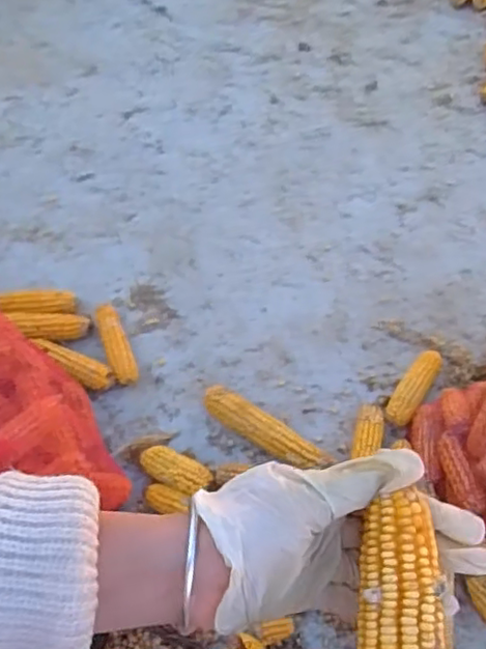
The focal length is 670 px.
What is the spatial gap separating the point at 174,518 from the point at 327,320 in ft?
2.749

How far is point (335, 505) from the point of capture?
0.320 m

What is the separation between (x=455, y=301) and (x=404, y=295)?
90 millimetres

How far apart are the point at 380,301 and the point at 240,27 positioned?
29.18 inches

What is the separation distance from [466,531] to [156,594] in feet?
0.551

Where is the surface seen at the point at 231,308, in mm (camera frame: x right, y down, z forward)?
(-20, -16, 1118)

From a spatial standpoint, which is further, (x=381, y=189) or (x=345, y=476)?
(x=381, y=189)

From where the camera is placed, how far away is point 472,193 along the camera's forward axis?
1355 millimetres

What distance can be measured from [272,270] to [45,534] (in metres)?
0.920

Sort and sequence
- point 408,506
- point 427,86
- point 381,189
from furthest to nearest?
point 427,86 > point 381,189 > point 408,506

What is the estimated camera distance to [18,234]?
115.4cm

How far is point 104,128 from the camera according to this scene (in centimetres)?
133.1

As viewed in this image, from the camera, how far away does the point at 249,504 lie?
0.310m

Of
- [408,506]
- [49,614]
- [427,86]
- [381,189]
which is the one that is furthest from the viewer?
[427,86]

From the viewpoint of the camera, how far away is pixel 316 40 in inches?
61.94

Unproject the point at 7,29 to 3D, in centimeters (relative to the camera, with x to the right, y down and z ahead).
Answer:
(-46.9, -56.0, 147.8)

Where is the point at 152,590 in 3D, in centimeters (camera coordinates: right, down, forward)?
(-4.3, 12.7, 30.1)

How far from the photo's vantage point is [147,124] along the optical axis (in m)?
1.353

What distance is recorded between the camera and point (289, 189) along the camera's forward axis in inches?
51.21

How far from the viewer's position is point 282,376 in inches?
41.15

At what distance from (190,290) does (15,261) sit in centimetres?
28.4

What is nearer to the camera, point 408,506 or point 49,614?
point 49,614

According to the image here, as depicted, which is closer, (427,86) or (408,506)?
(408,506)
